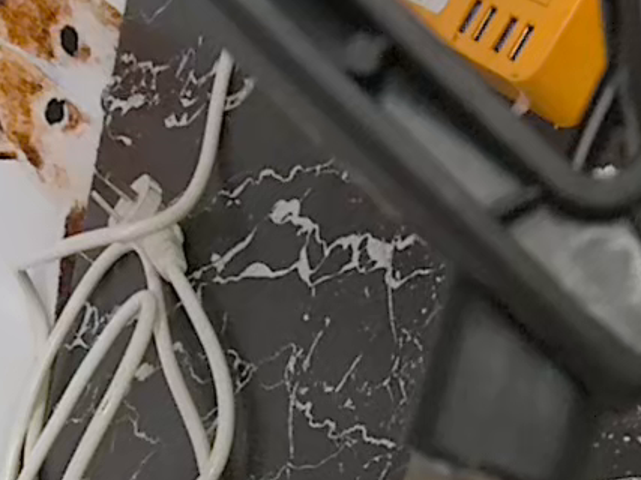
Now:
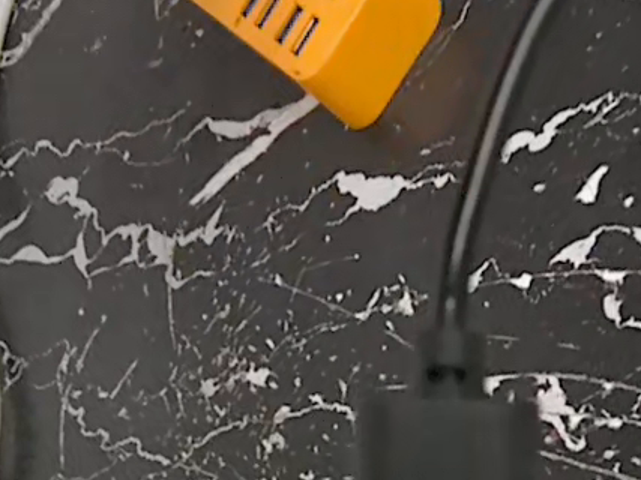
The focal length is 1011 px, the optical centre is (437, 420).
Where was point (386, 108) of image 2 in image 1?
[593, 104]
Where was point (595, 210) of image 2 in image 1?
out of view
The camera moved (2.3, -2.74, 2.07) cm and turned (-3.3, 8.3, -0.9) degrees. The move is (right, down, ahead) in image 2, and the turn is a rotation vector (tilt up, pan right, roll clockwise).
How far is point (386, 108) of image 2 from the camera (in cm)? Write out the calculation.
Match in image 1: (593, 104)
Lens distortion: small, but non-square pixels can throw off triangulation
Depth by eye ≈ 33.2 cm
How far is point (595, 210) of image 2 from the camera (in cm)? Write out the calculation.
Match in image 1: out of view, so can't triangulate
Depth by eye ≈ 28.3 cm
